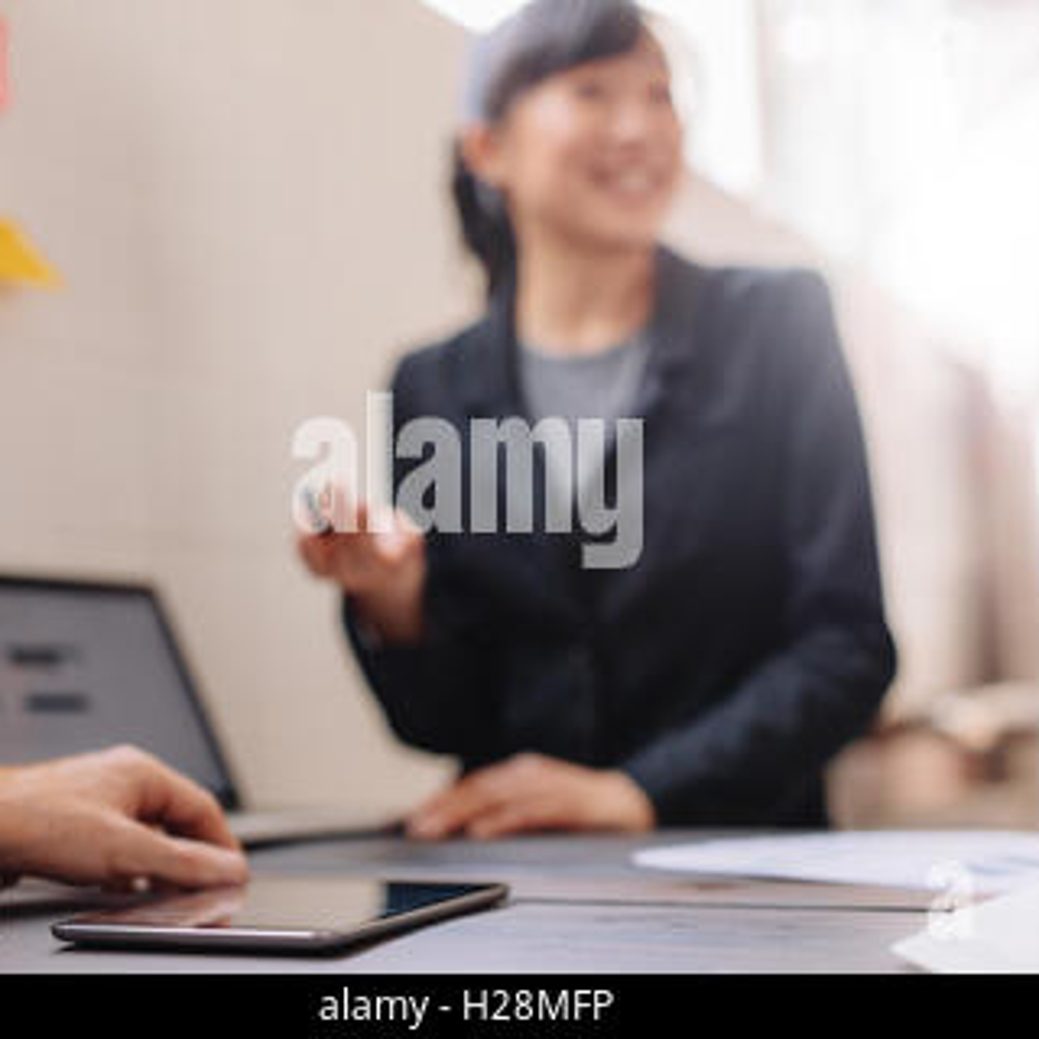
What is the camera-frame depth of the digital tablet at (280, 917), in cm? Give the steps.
Edge pixels: (71, 917), (463, 917)
True size across the view ≈ 14.6 cm
Size in pixels = 463 − 71 = 392 px
Focal length ≈ 1520 px
Distance from the camera = focal length × true size ÷ size in pixels = 1520 × 14.6 ÷ 392 = 56.6 cm
